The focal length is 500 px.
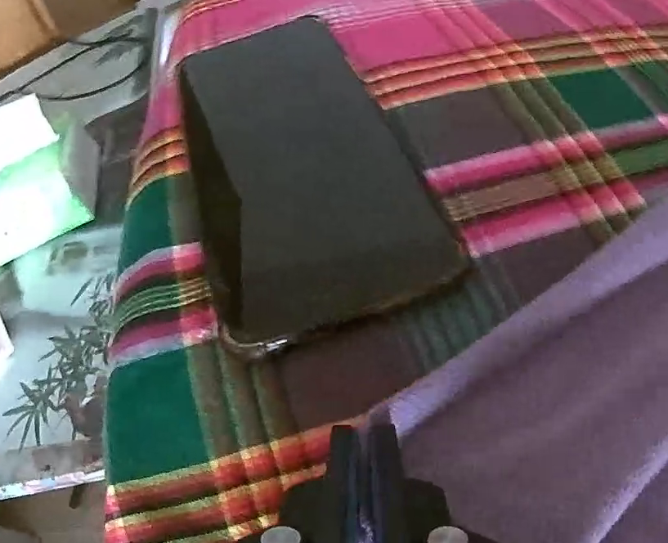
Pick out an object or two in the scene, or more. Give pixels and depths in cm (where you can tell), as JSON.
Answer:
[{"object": "pink-and-green plaid cloth", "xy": [574, 4], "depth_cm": 23.5}, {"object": "glass-topped side table", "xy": [58, 354]}, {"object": "black phone", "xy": [311, 175], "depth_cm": 17.8}]

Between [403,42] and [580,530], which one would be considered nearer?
[580,530]

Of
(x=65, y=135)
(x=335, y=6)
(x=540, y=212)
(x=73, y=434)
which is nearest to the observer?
(x=540, y=212)

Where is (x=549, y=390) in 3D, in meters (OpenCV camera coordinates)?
(0.060, 0.032, 0.127)

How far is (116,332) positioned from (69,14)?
0.84 metres

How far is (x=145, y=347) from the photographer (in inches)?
6.38

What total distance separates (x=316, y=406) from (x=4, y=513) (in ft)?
3.60

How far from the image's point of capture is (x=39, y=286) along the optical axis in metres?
0.37

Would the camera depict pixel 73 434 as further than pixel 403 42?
Yes

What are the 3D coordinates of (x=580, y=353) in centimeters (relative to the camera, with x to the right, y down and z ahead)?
(7.1, 2.3, 13.0)

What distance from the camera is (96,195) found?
0.41 m

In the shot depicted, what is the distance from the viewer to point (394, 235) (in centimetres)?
15.9

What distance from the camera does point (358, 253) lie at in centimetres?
15.8

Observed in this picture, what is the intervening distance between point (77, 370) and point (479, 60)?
321mm

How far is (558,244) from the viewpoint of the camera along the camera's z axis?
15.8 cm

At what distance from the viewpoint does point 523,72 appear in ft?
0.67

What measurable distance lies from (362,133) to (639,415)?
136mm

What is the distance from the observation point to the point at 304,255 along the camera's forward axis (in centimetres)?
16.0
